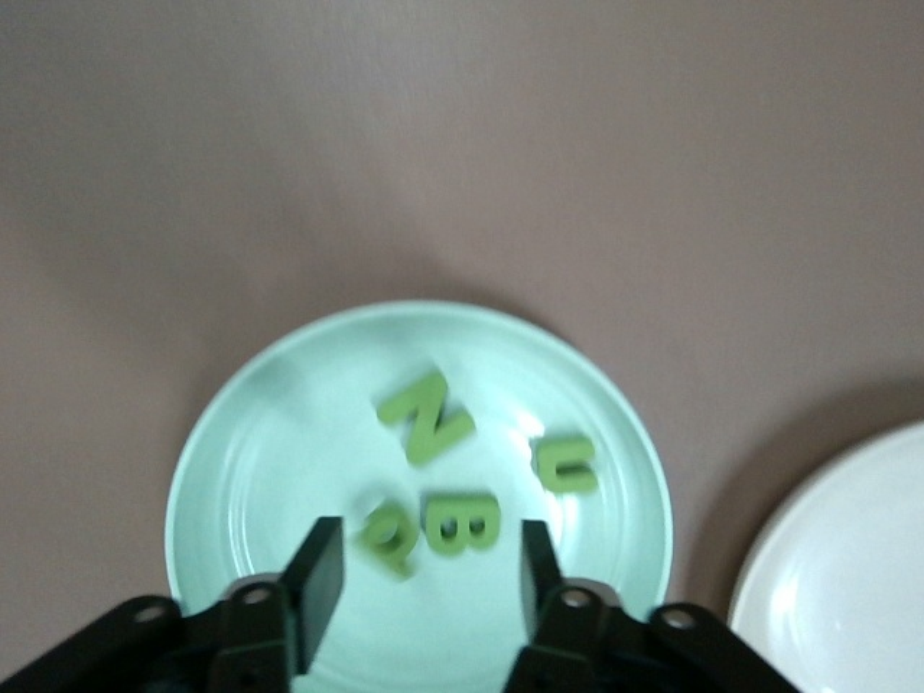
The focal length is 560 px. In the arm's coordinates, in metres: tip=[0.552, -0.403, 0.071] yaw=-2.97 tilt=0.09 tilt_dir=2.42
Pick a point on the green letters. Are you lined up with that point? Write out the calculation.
Green letters: at (435, 419)
Where the gripper would land: (432, 477)
Gap right in the image ~ 0.002 m
Gap up in the image ~ 0.026 m
Image right, in the arm's axes = (cos(yaw), sin(yaw)) = (cos(-2.97), sin(-2.97)) = (-0.985, -0.171)
Image up, in the arm's axes = (-sin(yaw), cos(yaw)) = (0.171, -0.985)
Move = gap right * image right + gap up * image up = 0.002 * (-0.985, -0.171) + 0.026 * (0.171, -0.985) = (0.002, -0.026) m
Goal = tip + move = (0.552, -0.403) + (0.002, -0.026) = (0.554, -0.429) m
Length of the move = sqrt(0.002**2 + (-0.026)**2) = 0.026 m
Lined up (within 0.02 m)? 0.026 >= 0.02, so no
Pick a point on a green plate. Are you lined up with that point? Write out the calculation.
Green plate: at (262, 435)
Where the gripper would land: (432, 477)
Gap right in the image ~ -0.065 m
Gap up in the image ~ 0.022 m
Image right, in the arm's axes = (cos(yaw), sin(yaw)) = (cos(-2.97), sin(-2.97)) = (-0.985, -0.171)
Image up, in the arm's axes = (-sin(yaw), cos(yaw)) = (0.171, -0.985)
Move = gap right * image right + gap up * image up = -0.065 * (-0.985, -0.171) + 0.022 * (0.171, -0.985) = (0.068, -0.011) m
Goal = tip + move = (0.552, -0.403) + (0.068, -0.011) = (0.620, -0.414) m
Length of the move = sqrt(0.068**2 + (-0.011)**2) = 0.069 m
Lined up (within 0.02 m)? 0.069 >= 0.02, so no
